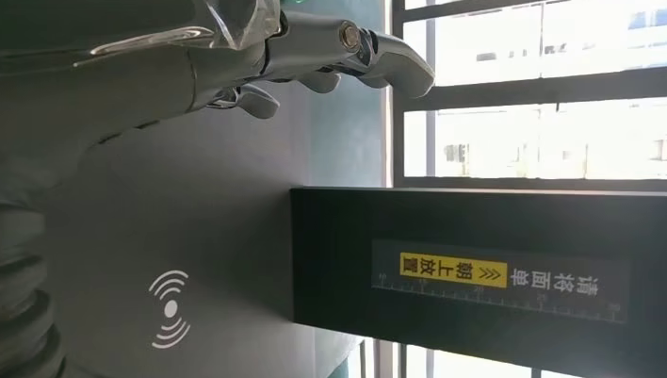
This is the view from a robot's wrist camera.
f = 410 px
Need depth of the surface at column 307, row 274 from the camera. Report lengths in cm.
42.6 centimeters or so.
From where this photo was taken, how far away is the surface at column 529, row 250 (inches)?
Roughly 12.9 inches from the viewpoint.
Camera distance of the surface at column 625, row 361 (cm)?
Maybe 30.1 centimeters.
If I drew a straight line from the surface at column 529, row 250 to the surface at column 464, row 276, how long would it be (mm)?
approx 57 millimeters
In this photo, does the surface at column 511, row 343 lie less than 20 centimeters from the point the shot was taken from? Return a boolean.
False
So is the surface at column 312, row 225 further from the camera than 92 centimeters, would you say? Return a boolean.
False
